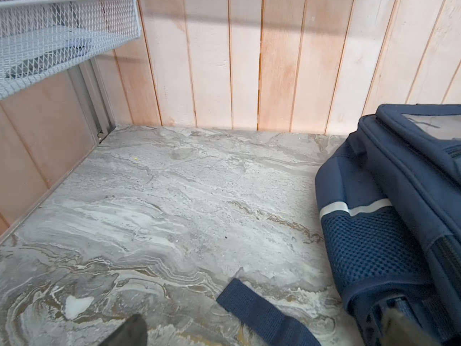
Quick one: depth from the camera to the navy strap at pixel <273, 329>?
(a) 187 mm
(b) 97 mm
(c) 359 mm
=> (a) 187 mm
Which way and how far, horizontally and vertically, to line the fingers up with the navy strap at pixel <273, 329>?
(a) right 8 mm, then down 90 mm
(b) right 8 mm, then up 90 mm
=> (a) right 8 mm, then down 90 mm
